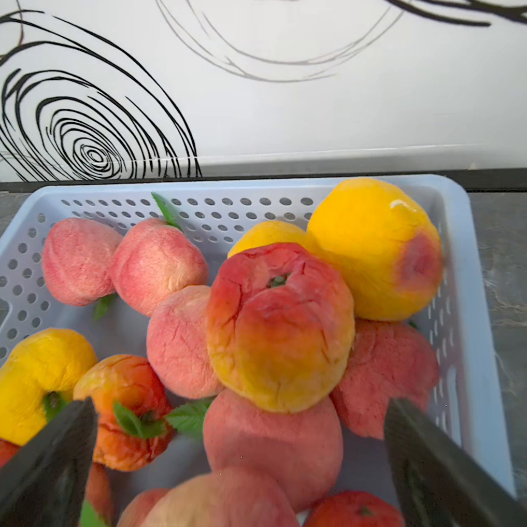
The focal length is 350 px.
For the orange-yellow peach at 279,314 to get to the wrinkled pink peach at 82,242, it must be dragged across the image to the left.
the depth move for the wrinkled pink peach at 82,242 to reach the orange-yellow peach at 279,314, relative to the camera, is closer
